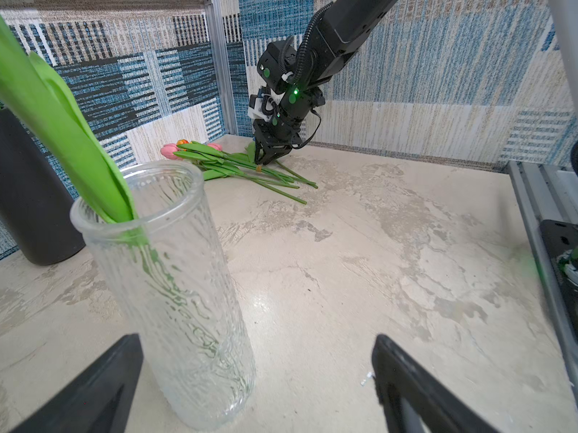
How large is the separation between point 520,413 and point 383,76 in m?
0.56

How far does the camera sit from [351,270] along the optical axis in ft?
1.12

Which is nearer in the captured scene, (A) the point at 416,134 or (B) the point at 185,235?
(B) the point at 185,235

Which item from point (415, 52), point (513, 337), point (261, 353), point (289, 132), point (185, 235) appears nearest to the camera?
point (185, 235)

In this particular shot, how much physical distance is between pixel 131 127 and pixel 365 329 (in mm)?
622

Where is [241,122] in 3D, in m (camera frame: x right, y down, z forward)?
(-0.171, -0.309, 0.820)

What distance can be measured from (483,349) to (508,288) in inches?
3.72

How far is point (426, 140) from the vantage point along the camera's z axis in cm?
61.1

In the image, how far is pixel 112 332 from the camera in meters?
0.27

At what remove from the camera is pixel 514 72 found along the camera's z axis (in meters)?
0.49

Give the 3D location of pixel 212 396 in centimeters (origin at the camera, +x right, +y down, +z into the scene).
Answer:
(-5.9, 12.6, 18.0)

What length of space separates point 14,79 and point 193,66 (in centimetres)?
71.4

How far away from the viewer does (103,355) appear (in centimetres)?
7.1

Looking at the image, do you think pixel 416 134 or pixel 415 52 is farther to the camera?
pixel 416 134

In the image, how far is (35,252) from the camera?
321mm

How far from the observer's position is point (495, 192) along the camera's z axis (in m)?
0.48

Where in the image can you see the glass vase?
(176, 285)

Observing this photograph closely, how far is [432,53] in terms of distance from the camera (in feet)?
1.71
